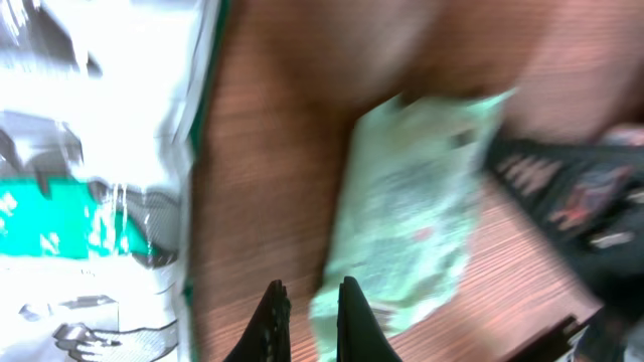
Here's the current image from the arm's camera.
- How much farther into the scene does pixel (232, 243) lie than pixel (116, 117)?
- around 4.7 cm
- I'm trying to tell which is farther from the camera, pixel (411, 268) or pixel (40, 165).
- pixel (411, 268)
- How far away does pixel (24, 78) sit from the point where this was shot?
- around 6.4 cm
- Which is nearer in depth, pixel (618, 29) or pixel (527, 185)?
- pixel (527, 185)
